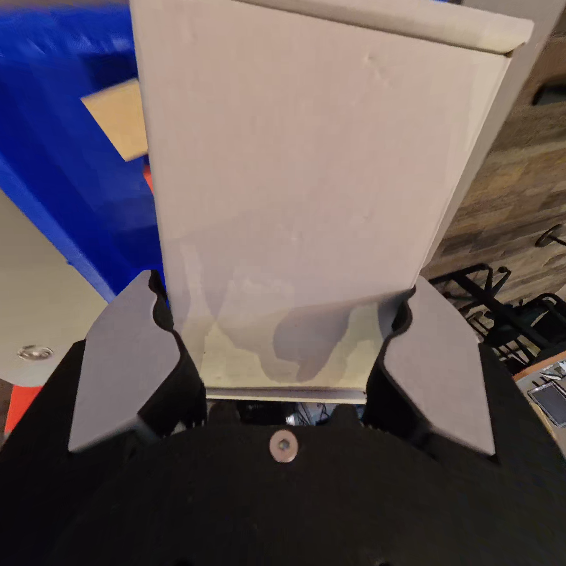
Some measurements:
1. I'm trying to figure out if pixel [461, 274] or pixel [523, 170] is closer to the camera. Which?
pixel [523, 170]
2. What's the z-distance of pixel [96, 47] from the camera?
4.9 in
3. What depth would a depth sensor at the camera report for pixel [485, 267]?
83.0 in
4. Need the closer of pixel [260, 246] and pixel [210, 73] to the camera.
pixel [210, 73]
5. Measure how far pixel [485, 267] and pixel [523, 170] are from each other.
35.2 in
